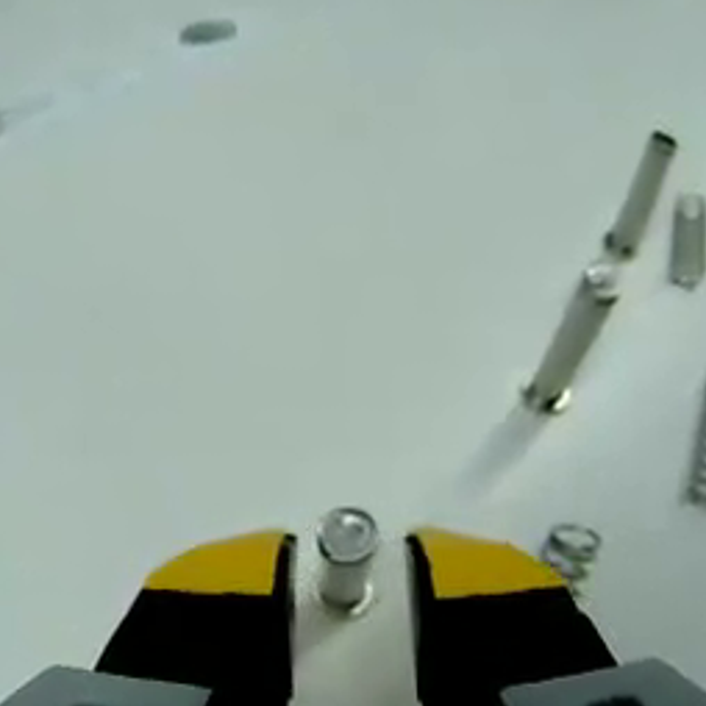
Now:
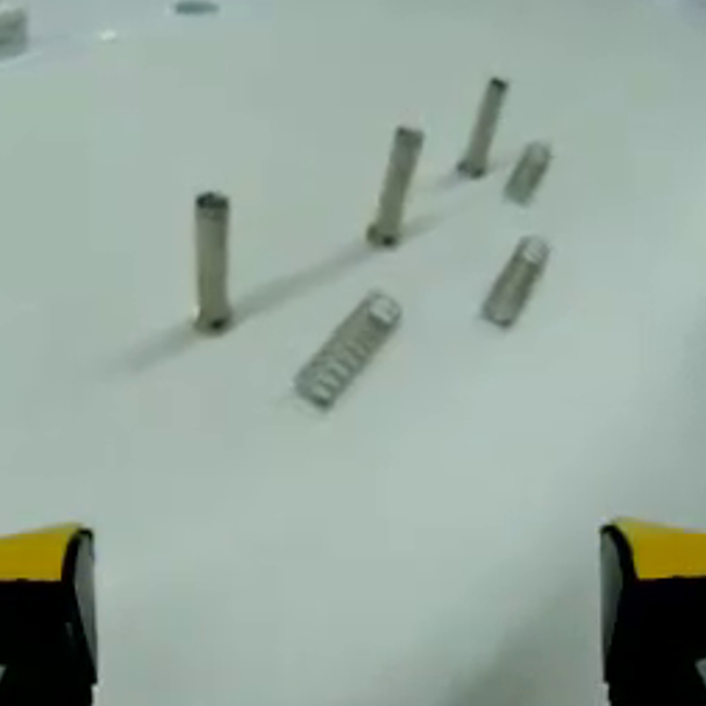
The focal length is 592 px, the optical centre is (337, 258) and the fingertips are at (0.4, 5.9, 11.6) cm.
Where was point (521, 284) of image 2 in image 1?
out of view
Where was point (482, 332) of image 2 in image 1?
[695, 519]
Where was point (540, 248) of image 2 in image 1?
out of view
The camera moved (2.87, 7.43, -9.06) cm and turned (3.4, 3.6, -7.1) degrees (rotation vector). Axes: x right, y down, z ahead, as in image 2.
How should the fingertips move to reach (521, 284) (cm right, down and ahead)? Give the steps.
Match in image 1: out of view, so can't triangulate
Depth by eye ≈ 25.4 cm
Right of the camera ≈ 8.1 cm
Down from the camera ≈ 1.2 cm
From the fingertips = (right, down, depth) − fingertips = (8.1, 1.2, 25.4) − (0.4, 5.9, 11.6) = (7.7, -4.7, 13.8) cm
Between the fingers? no
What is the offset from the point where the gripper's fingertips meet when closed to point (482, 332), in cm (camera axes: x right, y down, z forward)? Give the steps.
Match in image 1: (695, 519)
Lens distortion: too large to triangulate
Depth by eye ≈ 24.2 cm
Right of the camera ≈ 6.1 cm
Down from the camera ≈ 3.1 cm
From the fingertips = (right, down, depth) − fingertips = (6.1, 3.1, 24.2) − (0.4, 5.9, 11.6) = (5.7, -2.8, 12.6) cm
Between the fingers? no
